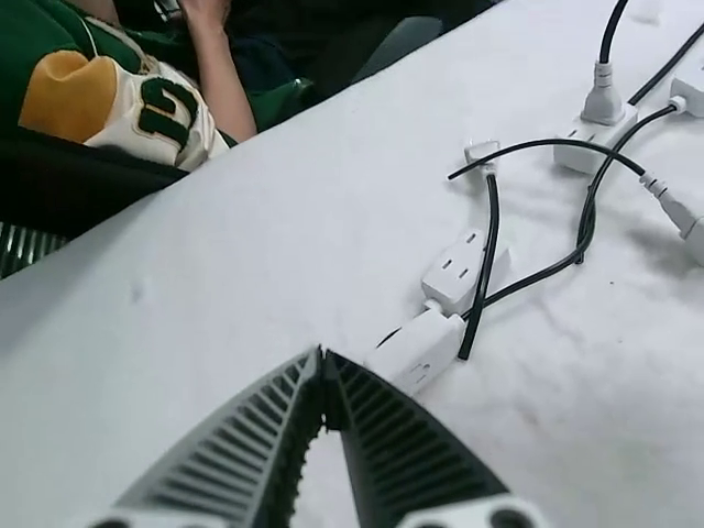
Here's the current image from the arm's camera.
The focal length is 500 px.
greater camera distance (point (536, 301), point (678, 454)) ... Point (536, 301).
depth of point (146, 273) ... 34.2cm.
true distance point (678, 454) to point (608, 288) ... 7.5cm.
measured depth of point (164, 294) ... 32.6cm.
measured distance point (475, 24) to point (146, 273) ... 29.3cm.
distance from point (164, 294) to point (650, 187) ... 28.5cm.
